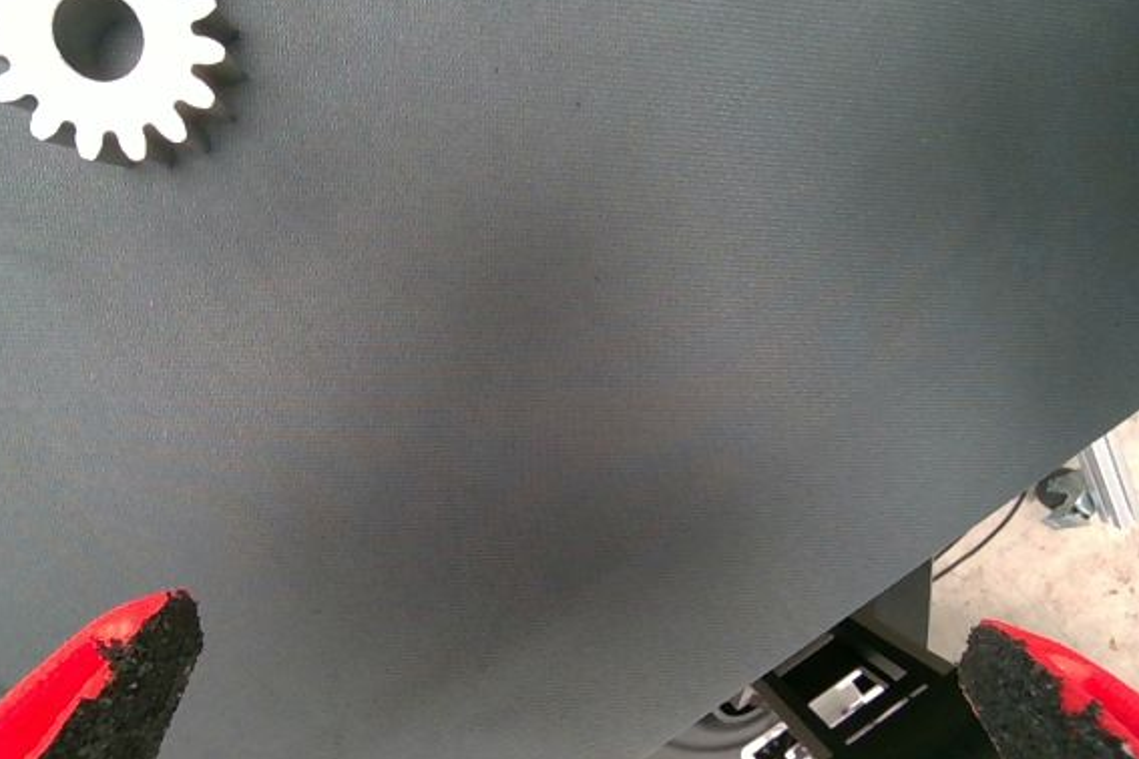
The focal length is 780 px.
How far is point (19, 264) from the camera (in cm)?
16.3
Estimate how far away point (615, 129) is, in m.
0.178
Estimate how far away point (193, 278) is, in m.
0.170
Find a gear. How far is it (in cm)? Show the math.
Pixel: (133, 103)
Endpoints: (5, 60), (225, 60)
Apparent size = 225 - 5 = 220 px
Physical size ≈ 3.6 cm
Distance = focal length · physical size / apparent size = 780 · 3.6 / 220 = 12.8 cm
